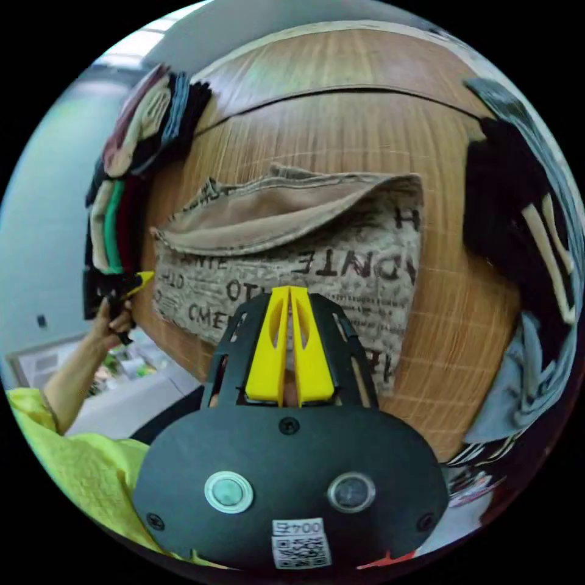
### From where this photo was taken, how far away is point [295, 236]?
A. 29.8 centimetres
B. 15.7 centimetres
A

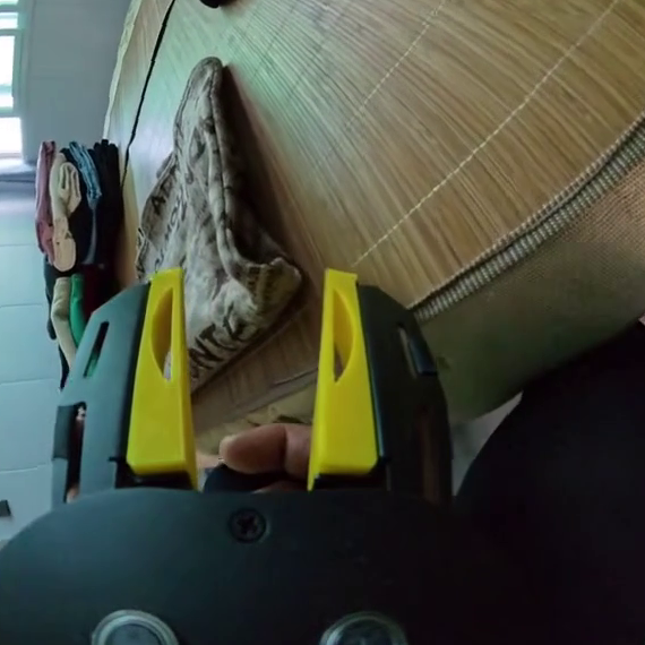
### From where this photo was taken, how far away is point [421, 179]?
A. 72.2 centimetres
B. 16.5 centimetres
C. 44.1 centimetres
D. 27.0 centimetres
B

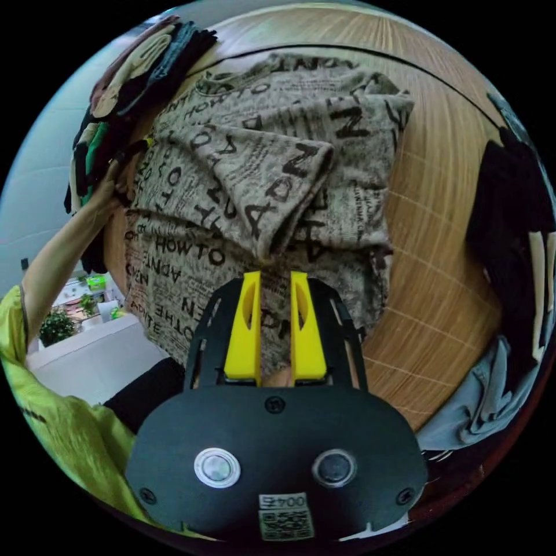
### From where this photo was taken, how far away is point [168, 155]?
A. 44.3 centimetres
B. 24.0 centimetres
B

